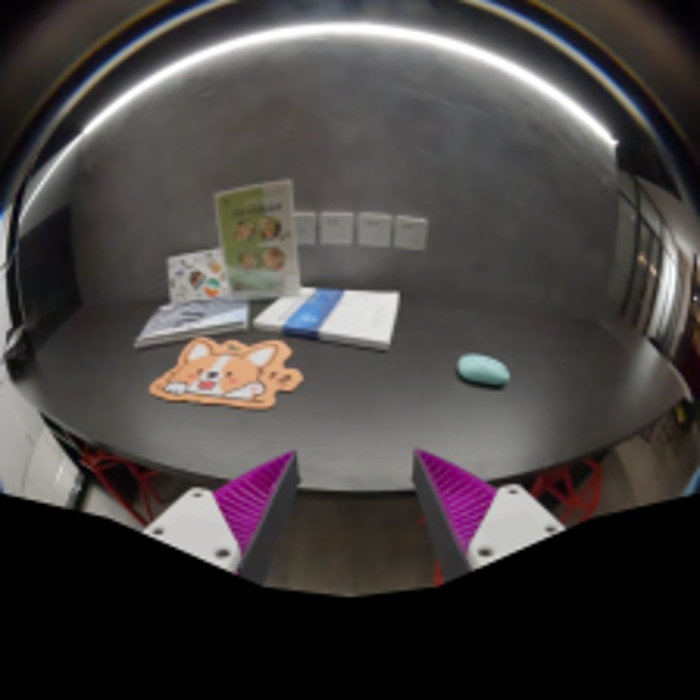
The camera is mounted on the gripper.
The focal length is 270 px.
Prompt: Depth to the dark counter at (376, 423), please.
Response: about 378 millimetres

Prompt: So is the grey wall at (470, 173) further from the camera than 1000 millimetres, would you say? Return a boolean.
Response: false

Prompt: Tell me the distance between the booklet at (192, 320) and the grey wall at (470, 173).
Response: about 848 millimetres

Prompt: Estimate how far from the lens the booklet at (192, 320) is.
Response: about 603 millimetres

